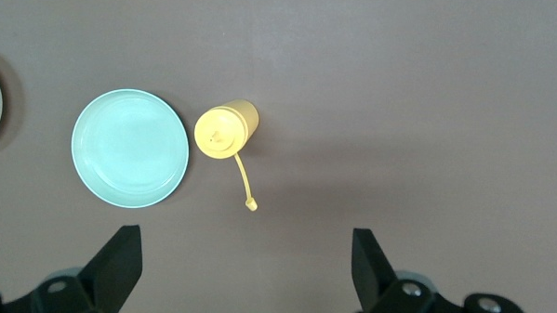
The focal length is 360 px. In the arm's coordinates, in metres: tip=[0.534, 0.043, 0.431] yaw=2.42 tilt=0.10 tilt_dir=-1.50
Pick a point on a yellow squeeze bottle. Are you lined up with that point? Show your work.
Yellow squeeze bottle: at (225, 128)
Going straight down, the gripper lands at: (283, 130)
Offset right in the picture ≈ -0.062 m
Offset up in the picture ≈ 0.021 m
Picture right, in the arm's axes = (cos(yaw), sin(yaw)) = (cos(2.42), sin(2.42)) = (-0.751, 0.661)
Picture up, in the arm's axes = (-sin(yaw), cos(yaw)) = (-0.661, -0.751)
Move = offset right * picture right + offset up * picture up = -0.062 * (-0.751, 0.661) + 0.021 * (-0.661, -0.751) = (0.033, -0.057) m
New position = tip + move = (0.534, 0.043) + (0.033, -0.057) = (0.567, -0.014) m
Length of the move = sqrt(0.033^2 + (-0.057)^2) = 0.066 m
Lined up (within 0.02 m)? 0.066 >= 0.02, so no
